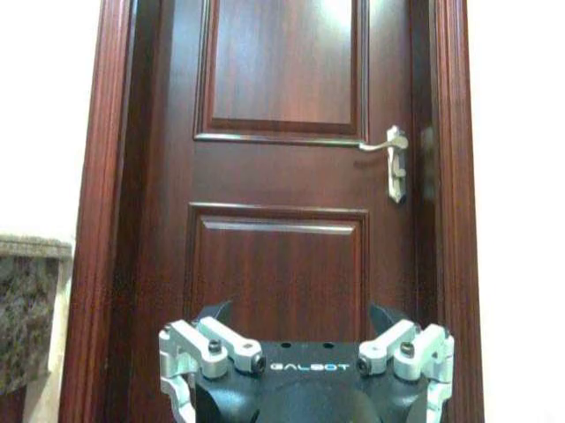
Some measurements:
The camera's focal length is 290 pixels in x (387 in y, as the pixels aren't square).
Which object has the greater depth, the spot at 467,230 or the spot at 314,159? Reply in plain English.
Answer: Seen from the camera, of the spot at 467,230 and the spot at 314,159 the further one is the spot at 314,159.
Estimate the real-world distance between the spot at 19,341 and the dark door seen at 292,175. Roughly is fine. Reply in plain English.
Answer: The 3D distance between the spot at 19,341 and the dark door seen at 292,175 comes to 0.58 metres.
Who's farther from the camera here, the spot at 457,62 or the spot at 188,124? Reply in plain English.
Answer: In this photo, of the spot at 457,62 and the spot at 188,124, the more distant one is the spot at 188,124.
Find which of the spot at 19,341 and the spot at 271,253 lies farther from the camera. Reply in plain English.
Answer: Comparing how far the spot at 19,341 and the spot at 271,253 are from the camera, the farther is the spot at 271,253.
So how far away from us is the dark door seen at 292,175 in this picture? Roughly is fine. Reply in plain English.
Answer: The dark door seen at 292,175 is at a depth of 0.72 metres.
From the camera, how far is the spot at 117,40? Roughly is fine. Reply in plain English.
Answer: The depth of the spot at 117,40 is 0.63 metres.
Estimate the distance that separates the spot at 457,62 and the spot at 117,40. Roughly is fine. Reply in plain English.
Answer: distance from the spot at 457,62 to the spot at 117,40 is roughly 0.76 metres
